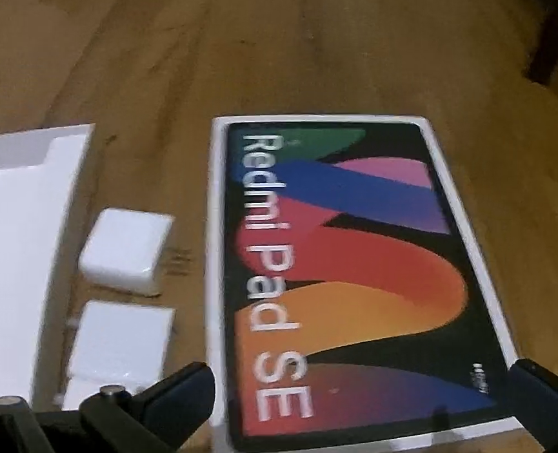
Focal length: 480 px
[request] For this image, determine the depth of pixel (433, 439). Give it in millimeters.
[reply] The camera is 220 millimetres from pixel (433, 439).
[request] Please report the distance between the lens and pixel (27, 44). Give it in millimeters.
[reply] Approximately 509 millimetres.
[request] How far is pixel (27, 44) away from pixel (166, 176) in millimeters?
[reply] Around 331 millimetres, point to point.
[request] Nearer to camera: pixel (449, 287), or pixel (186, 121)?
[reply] Pixel (449, 287) is closer to the camera.
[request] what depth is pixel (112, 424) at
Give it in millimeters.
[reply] It's roughly 79 millimetres from the lens.
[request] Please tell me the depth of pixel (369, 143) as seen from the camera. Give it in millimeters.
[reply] It's about 361 millimetres away.
